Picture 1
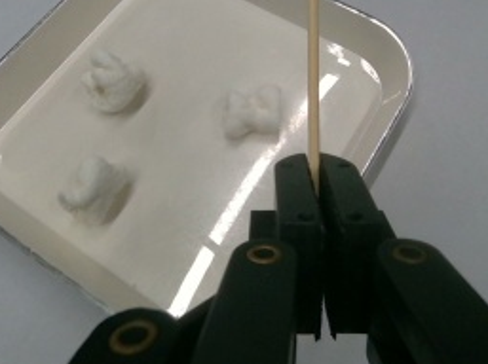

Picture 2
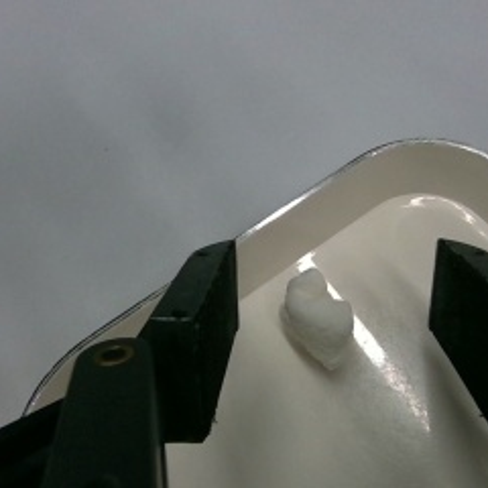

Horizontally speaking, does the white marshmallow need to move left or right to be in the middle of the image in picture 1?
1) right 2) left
1
